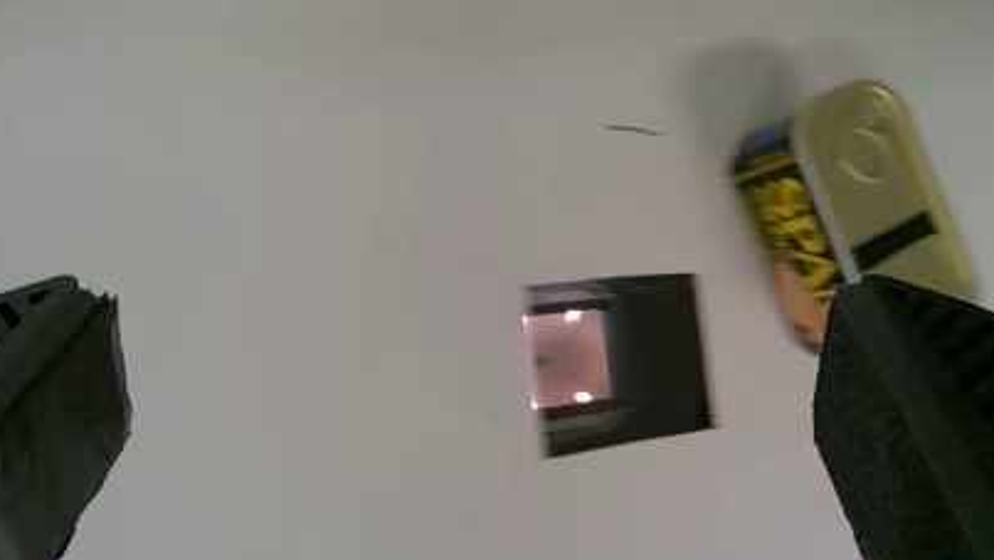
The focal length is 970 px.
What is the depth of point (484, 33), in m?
0.355
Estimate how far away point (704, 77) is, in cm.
38.8
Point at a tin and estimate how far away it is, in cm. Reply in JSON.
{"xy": [884, 205], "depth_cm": 34.5}
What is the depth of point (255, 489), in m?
0.301
